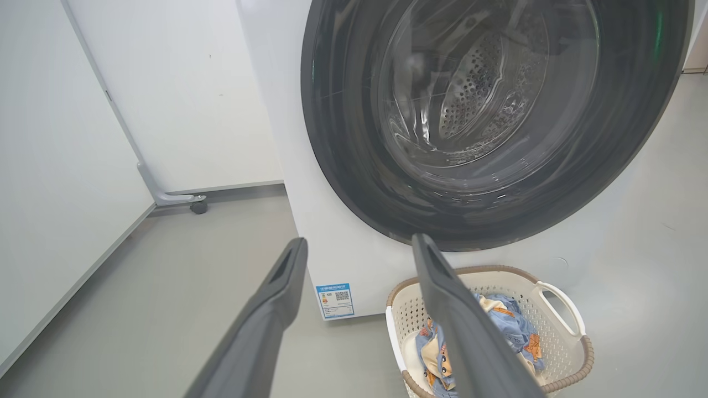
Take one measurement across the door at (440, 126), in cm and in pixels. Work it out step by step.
Physical size ≈ 46.0 cm
Edge pixels: (306, 126), (655, 126)
Size in pixels = 655 − 306 = 349 px
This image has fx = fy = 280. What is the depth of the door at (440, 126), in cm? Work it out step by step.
Distance = focal length × physical size ÷ size in pixels = 280 × 46.0 ÷ 349 = 36.9 cm
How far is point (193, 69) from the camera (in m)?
0.821
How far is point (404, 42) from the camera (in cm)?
35.3
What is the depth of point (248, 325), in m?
0.069
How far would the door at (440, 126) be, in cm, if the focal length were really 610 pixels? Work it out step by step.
Distance = focal length × physical size ÷ size in pixels = 610 × 46.0 ÷ 349 = 80.4 cm
